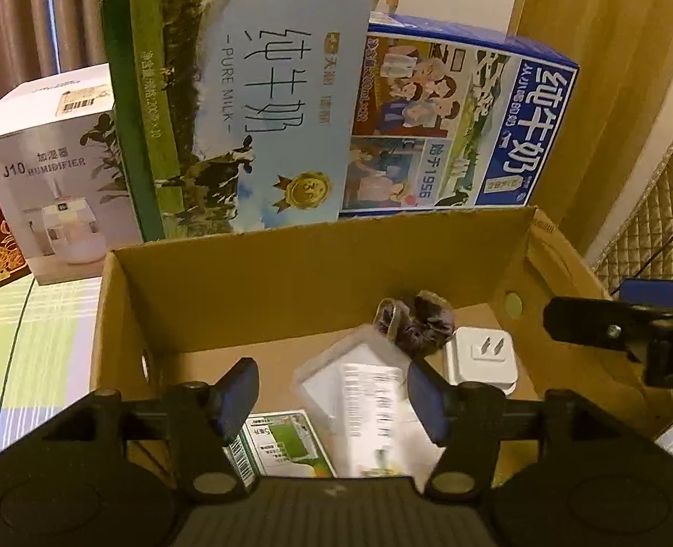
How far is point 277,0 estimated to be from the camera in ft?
0.803

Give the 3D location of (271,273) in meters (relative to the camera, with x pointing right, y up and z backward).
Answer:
(-0.046, 0.000, -0.287)

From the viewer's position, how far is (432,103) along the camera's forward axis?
39.3 cm

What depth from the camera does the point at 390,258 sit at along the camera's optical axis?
0.309 meters

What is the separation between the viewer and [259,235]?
0.845 feet

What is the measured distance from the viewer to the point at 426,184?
472 millimetres

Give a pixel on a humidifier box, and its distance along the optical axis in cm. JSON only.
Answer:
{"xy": [55, 177], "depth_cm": 28.2}

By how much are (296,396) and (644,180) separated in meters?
0.886

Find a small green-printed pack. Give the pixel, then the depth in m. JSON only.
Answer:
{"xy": [285, 440], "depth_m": 0.255}

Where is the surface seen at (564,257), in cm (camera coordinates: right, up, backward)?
(18.3, 1.2, -29.2)

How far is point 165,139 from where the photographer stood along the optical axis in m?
0.300

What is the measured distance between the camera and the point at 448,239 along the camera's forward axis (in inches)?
12.22

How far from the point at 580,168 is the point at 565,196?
2.77 inches

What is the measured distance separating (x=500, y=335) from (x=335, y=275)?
0.162m

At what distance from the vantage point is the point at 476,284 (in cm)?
37.2

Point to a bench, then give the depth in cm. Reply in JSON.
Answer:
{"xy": [7, 358], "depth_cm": 29.3}

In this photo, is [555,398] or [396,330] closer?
[555,398]

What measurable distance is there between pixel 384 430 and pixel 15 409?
0.317 meters

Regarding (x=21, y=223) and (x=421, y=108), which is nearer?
(x=21, y=223)

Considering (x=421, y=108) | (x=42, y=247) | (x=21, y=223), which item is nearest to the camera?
(x=21, y=223)

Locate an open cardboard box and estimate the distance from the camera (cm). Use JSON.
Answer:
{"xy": [323, 259], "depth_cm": 29.0}
